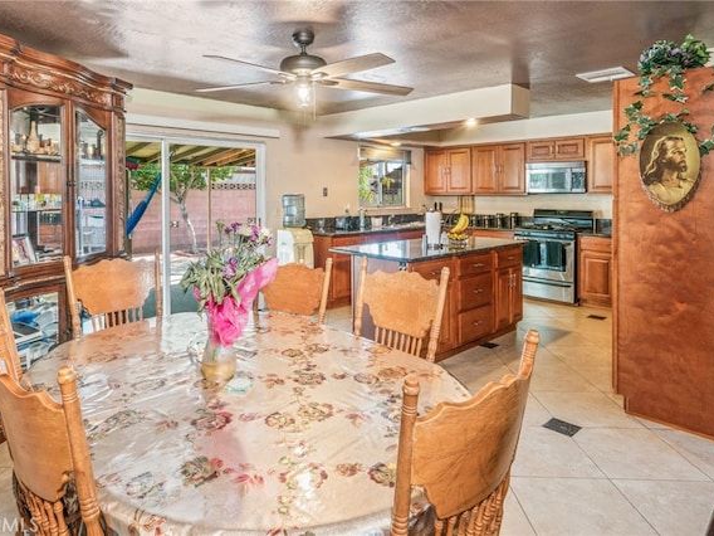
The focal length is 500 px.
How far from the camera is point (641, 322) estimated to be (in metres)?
3.04

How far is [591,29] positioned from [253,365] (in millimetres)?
2908

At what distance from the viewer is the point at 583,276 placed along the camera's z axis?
618 cm

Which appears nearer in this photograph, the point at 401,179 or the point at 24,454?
the point at 24,454

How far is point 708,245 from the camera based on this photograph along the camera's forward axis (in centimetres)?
275

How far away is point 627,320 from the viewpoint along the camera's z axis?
310 centimetres

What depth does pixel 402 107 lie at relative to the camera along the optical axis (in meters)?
5.43

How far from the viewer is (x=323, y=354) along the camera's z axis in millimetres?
1857

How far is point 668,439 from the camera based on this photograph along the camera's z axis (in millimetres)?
2810

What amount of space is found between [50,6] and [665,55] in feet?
10.8

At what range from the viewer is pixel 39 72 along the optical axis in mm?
2905

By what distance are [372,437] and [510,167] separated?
6.37 m

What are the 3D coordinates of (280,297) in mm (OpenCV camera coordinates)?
(-397, 154, 2592)

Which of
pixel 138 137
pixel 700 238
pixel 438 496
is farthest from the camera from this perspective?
pixel 138 137

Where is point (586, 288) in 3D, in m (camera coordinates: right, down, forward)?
(2.81, 0.25, 6.17)

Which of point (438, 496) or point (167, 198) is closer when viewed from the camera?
point (438, 496)

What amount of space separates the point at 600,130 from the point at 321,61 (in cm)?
447

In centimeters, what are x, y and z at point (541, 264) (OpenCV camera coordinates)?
(235, -4, 642)

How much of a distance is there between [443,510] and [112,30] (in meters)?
3.28

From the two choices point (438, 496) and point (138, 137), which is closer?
point (438, 496)

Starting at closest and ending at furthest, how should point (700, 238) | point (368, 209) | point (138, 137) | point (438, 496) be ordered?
1. point (438, 496)
2. point (700, 238)
3. point (138, 137)
4. point (368, 209)

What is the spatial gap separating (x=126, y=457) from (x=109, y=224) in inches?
113

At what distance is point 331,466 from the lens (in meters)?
1.08
